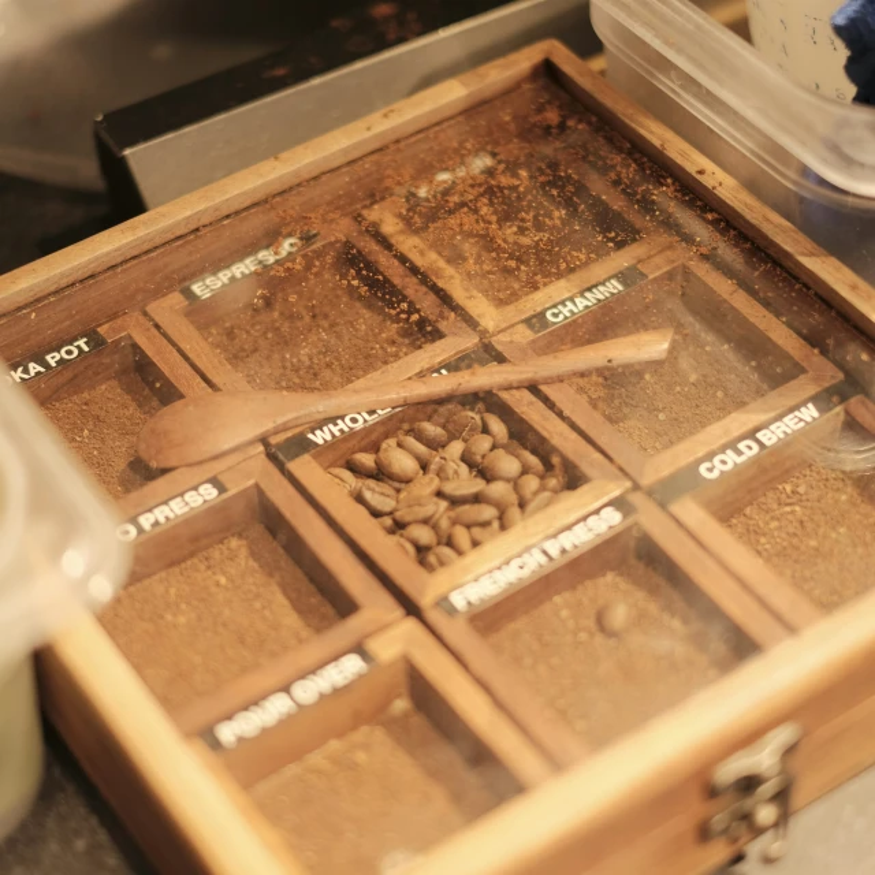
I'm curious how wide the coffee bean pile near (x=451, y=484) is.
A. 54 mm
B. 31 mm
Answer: A
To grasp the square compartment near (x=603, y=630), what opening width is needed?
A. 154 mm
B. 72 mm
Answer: B
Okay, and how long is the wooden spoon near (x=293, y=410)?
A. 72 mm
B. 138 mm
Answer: B
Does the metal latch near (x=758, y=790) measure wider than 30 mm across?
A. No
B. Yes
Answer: A
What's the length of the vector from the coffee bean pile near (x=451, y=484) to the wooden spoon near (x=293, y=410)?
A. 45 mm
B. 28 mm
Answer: A
